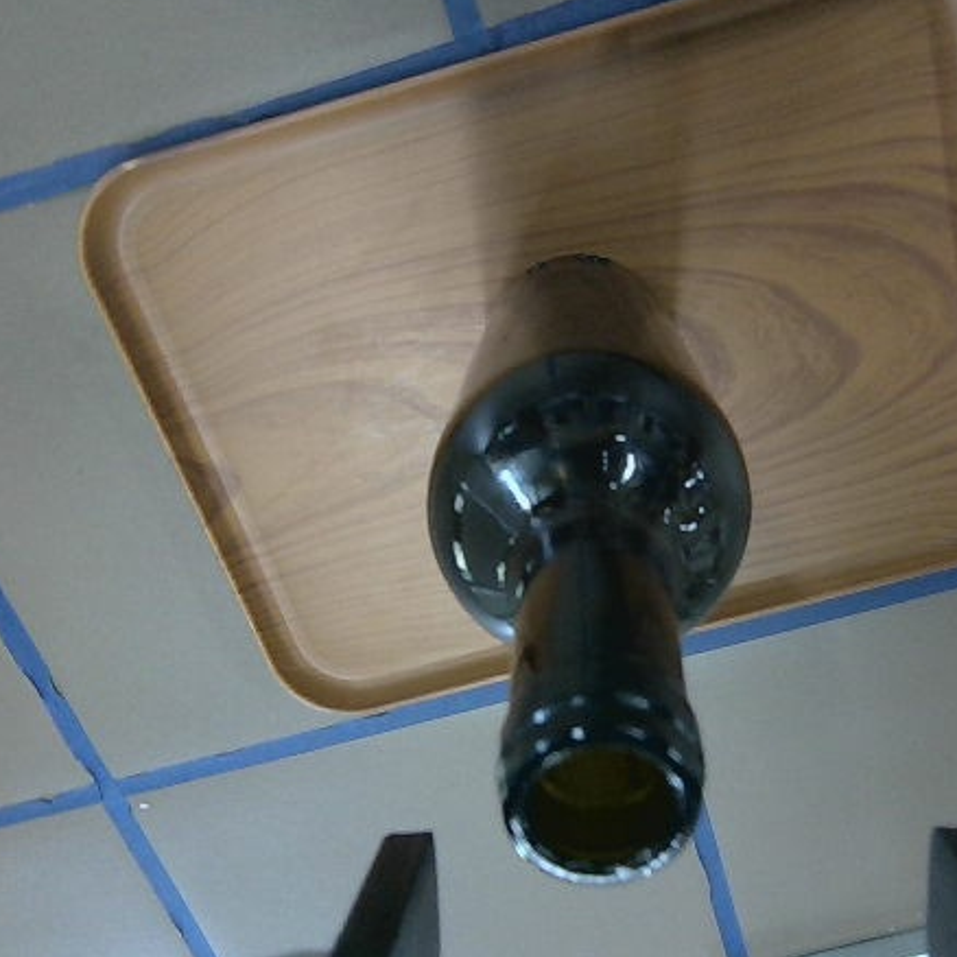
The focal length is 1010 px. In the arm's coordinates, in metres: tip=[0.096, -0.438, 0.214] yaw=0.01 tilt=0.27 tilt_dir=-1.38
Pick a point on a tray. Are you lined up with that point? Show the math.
Tray: pixel (781, 147)
Where the gripper would land: (602, 427)
Offset right in the image ≈ 0.062 m
Offset up in the image ≈ 0.098 m
Image right, in the arm's axes = (cos(yaw), sin(yaw)) = (cos(0.01), sin(0.01)) = (1.000, 0.010)
Image up, in the arm's axes = (-sin(yaw), cos(yaw)) = (-0.010, 1.000)
Move = offset right · image right + offset up · image up = 0.062 · (1.000, 0.010) + 0.098 · (-0.010, 1.000) = (0.061, 0.099) m
Target = tip + move = (0.096, -0.438) + (0.061, 0.099) = (0.157, -0.339) m
Distance to move = √(0.061² + 0.099²) = 0.116 m
Lined up (within 0.02 m)? 0.116 ≥ 0.02, so no
